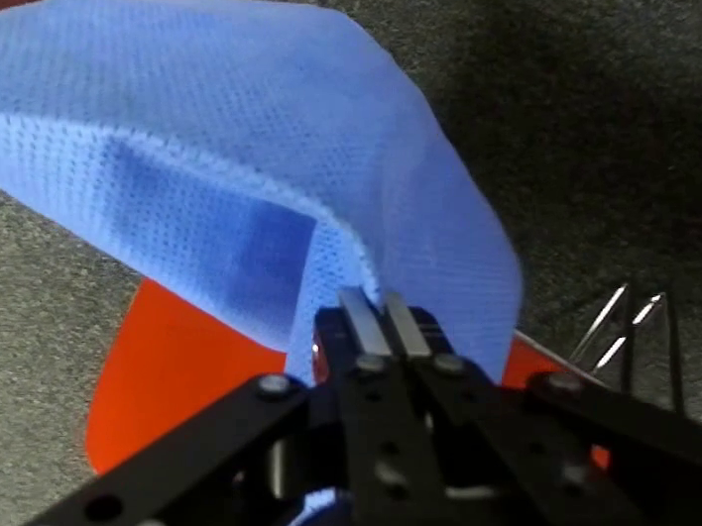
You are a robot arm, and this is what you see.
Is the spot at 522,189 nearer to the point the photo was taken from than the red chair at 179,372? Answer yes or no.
No.
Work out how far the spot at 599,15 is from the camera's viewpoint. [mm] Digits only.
944
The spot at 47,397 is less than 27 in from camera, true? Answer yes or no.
No.
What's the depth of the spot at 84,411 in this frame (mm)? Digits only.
1368
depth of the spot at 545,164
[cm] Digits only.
99.7
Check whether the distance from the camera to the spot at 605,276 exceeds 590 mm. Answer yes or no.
Yes.
